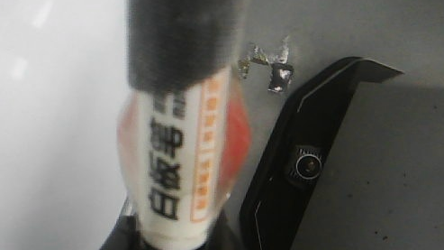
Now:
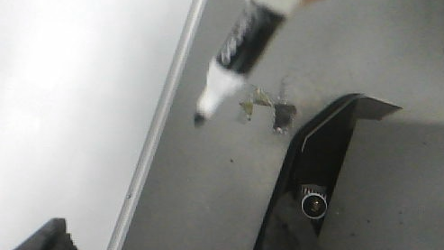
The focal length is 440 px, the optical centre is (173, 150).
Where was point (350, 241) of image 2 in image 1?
[348, 202]
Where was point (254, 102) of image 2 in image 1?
[251, 60]
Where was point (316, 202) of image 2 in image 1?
[311, 163]
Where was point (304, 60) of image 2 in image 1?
[306, 18]
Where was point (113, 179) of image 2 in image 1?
hidden
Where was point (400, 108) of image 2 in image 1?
[401, 73]
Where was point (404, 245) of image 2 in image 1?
[408, 206]
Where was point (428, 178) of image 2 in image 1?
[437, 141]
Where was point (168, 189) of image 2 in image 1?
hidden
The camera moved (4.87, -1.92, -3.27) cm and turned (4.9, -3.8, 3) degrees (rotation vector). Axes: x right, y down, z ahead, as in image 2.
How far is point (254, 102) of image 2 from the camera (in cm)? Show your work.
Match in image 1: (251, 60)
Lens distortion: small
Without the rotation = (251, 60) rotated by (-4.9, 3.8, -3) degrees = (276, 93)
Parallax in x = 276 - 254 = 22 px
Pixels from centre = 276 - 173 = 103 px
Depth = (focal length * move right - pixels from centre * move ahead) / parallax = (440 * 4.87 - 103 * (-3.27)) / 22 = (2142.8 - (-336.81)) / 22 = 2479.61 / 22 = 112.7 cm
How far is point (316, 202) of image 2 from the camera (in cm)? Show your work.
Match in image 1: (311, 163)
Lens distortion: small
Without the rotation = (311, 163) rotated by (-4.9, 3.8, -3) degrees = (346, 193)
Parallax in x = 346 - 316 = 30 px
Pixels from centre = 346 - 173 = 173 px
Depth = (focal length * move right - pixels from centre * move ahead) / parallax = (440 * 4.87 - 173 * (-3.27)) / 30 = (2142.8 - (-565.71)) / 30 = 2708.51 / 30 = 90.3 cm
